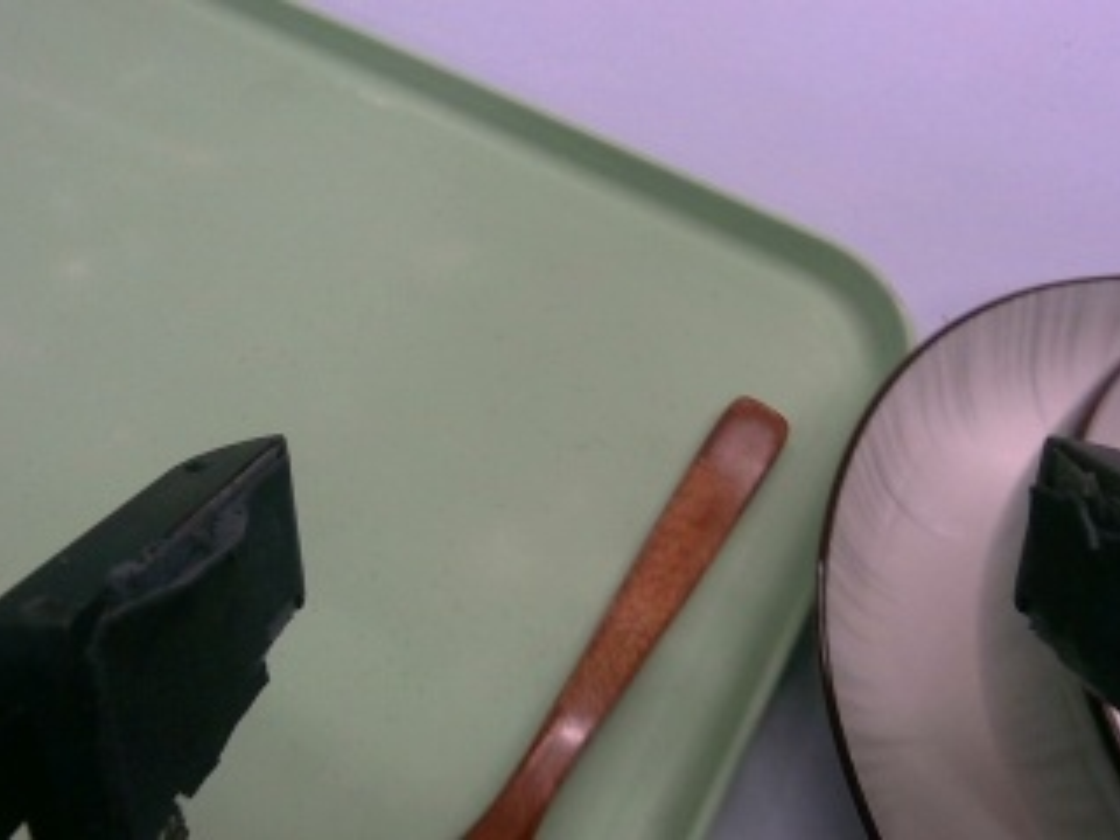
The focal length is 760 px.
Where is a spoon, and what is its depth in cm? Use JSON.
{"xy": [722, 477], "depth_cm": 17.3}
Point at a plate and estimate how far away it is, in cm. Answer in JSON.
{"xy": [981, 761], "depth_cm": 14.4}
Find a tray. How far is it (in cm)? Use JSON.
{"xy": [218, 236], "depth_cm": 21.0}
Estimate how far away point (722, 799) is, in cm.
13.7
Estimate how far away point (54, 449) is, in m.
0.177
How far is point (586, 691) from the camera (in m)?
0.150
